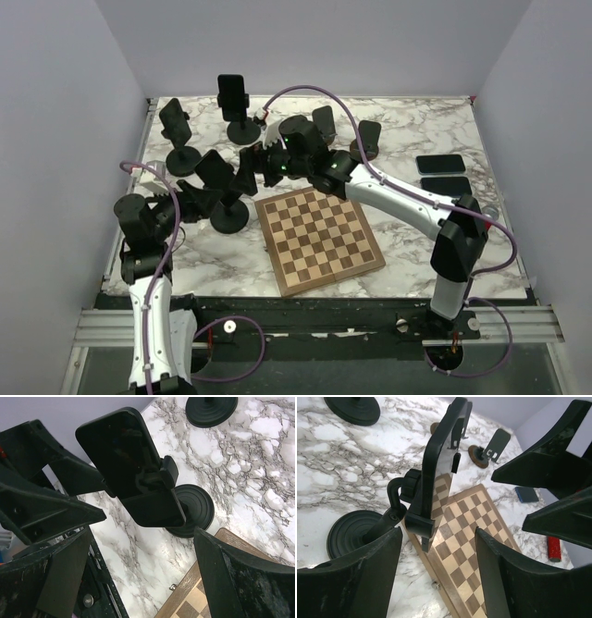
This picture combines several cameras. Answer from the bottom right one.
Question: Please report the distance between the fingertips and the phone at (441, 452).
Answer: It measures 7.3 cm.

